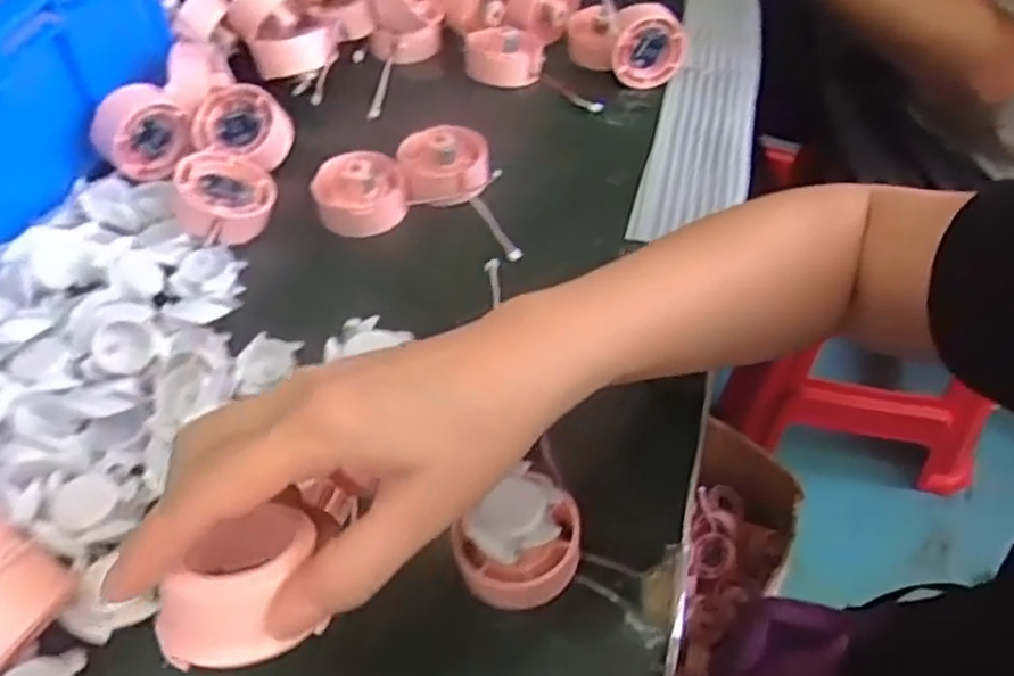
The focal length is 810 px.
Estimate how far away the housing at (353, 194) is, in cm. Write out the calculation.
Endpoints: (310, 194), (406, 194)
Real size ≈ 5.9 cm
Apparent size = 406 − 310 = 96 px
Depth = focal length × real size / apparent size = 810 × 5.9 / 96 = 49.8 cm
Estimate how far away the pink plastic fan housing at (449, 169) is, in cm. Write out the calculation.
Endpoints: (396, 159), (489, 159)
Real size ≈ 6.0 cm
Apparent size = 489 − 396 = 93 px
Depth = focal length × real size / apparent size = 810 × 6.0 / 93 = 52.3 cm
